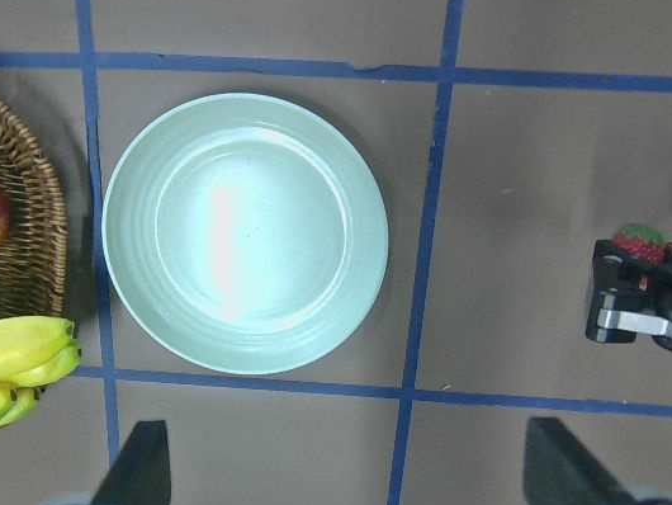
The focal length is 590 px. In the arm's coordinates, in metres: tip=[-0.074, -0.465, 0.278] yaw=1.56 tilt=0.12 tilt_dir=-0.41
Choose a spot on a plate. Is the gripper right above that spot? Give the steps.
Plate: at (246, 231)
Where the gripper would land: (345, 222)
Offset right in the image ≈ -0.071 m
Offset up in the image ≈ -0.008 m
Image right, in the arm's axes = (cos(yaw), sin(yaw)) = (cos(1.56), sin(1.56)) = (0.011, 1.000)
Image up, in the arm's axes = (-sin(yaw), cos(yaw)) = (-1.000, 0.011)
Move = offset right · image right + offset up · image up = -0.071 · (0.011, 1.000) + (-0.008) · (-1.000, 0.011) = (0.007, -0.071) m
New position = tip + move = (-0.074, -0.465) + (0.007, -0.071) = (-0.067, -0.536) m
Distance to move = √(0.007² + (-0.071)²) = 0.071 m
Lined up (within 0.02 m)? 0.071 ≥ 0.02, so no
